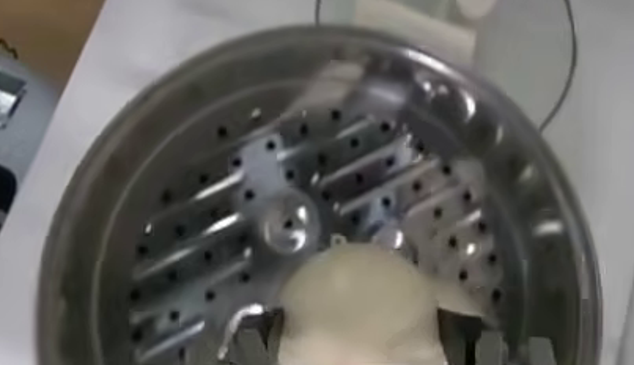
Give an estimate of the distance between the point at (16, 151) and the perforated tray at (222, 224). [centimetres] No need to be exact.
I get 79 cm.
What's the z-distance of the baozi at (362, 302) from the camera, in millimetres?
The camera is 226 mm from the baozi at (362, 302).
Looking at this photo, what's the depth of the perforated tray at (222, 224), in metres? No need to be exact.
0.33 m, roughly.
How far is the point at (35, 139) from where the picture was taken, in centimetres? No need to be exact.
Around 96 cm.
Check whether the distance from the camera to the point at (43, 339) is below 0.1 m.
No
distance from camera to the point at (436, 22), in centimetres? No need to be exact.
About 33 cm.
